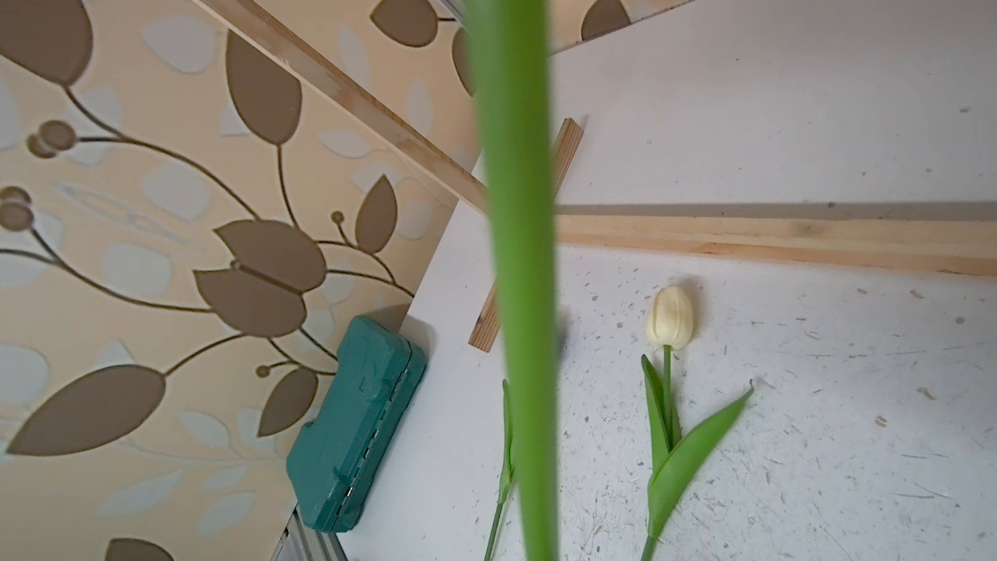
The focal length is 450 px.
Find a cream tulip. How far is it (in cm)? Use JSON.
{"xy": [669, 320], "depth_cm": 31.9}
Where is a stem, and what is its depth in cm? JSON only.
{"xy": [651, 541], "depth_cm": 30.3}
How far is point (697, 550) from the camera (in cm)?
28.3
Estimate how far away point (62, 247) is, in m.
0.503
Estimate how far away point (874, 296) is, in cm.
26.2
